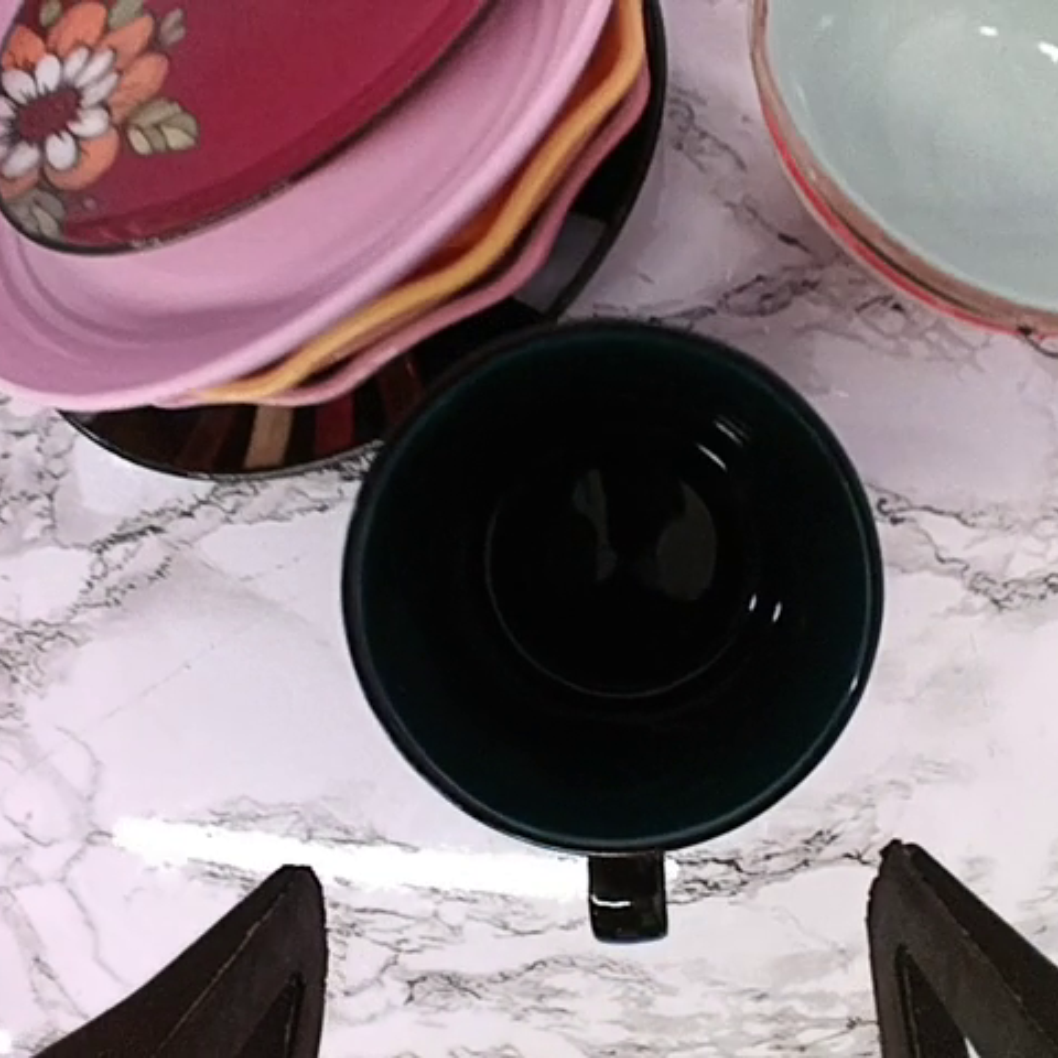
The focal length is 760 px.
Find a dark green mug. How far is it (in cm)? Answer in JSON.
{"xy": [613, 585], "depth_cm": 19.4}
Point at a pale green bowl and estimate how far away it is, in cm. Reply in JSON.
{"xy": [1010, 144], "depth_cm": 14.4}
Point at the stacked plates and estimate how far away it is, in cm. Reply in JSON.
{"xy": [228, 243], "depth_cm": 13.1}
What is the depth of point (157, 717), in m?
0.217
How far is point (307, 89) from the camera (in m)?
0.137
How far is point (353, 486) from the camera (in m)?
0.209
